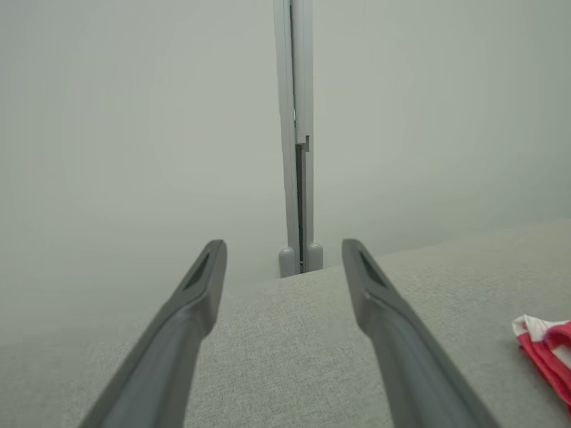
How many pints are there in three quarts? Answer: 6 pints
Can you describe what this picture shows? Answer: Two grey gripper fingers reach over a plain grey surface, with pale panels and a metal upright behind and a bit of red and white material at the right edge.
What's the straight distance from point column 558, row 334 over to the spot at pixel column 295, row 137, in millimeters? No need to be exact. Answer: 538 mm.
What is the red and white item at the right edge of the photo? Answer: It looks like a piece of folded fabric.
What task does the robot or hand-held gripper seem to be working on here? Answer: Possibly picking up or handling cloth
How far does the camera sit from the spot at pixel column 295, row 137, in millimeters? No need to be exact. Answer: 640 mm.
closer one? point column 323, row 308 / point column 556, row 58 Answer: Point column 323, row 308.
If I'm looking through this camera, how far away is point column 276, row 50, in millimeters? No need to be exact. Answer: 560 mm.
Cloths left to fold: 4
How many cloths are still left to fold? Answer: 4 cloths
